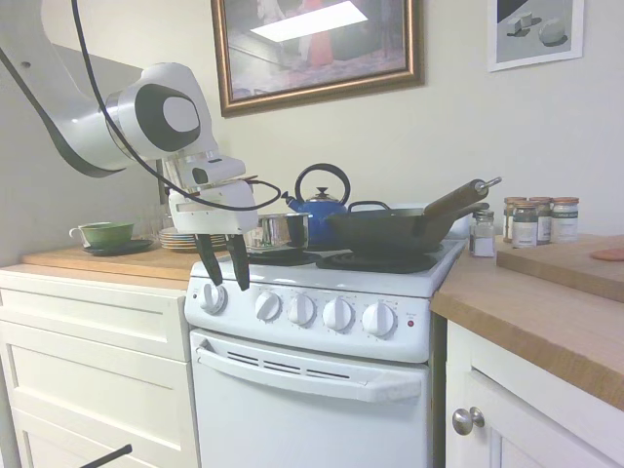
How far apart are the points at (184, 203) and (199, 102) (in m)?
0.17
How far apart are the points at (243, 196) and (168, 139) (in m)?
0.13
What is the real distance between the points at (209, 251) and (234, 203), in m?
0.15
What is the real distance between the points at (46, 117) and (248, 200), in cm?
27.0
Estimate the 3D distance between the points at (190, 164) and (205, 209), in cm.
7.3
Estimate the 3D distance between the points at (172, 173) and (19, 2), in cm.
24.9
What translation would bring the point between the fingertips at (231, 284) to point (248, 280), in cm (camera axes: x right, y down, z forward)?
3.2, -0.9, -2.4
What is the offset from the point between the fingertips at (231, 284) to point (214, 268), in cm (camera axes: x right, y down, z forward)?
-3.3, -2.5, 1.1
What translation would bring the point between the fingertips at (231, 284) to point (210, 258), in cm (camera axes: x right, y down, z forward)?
-3.8, -4.3, 0.6
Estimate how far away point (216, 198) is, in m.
0.57
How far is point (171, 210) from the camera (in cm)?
66.9
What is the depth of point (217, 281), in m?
0.67
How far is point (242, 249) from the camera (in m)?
0.61
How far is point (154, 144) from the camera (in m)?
0.48
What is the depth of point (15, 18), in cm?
40.9
